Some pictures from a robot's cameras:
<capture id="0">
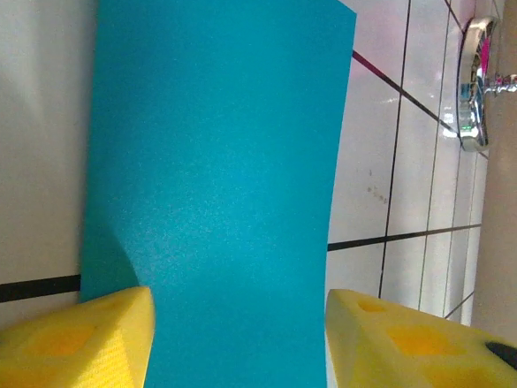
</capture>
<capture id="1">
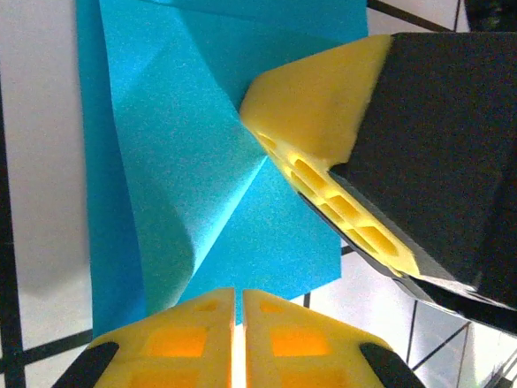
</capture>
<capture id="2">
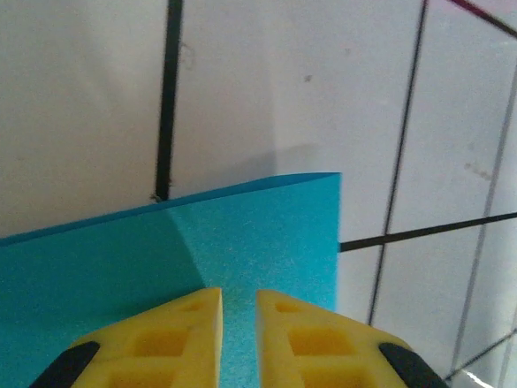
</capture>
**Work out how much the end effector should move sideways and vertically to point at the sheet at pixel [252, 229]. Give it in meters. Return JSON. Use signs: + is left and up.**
{"left_m": -0.004, "up_m": 0.015}

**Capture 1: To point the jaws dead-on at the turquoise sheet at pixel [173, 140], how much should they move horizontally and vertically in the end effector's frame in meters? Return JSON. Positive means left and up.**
{"left_m": 0.017, "up_m": 0.041}

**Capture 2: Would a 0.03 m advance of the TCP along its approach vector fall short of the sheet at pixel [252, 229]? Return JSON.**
{"estimate": false}

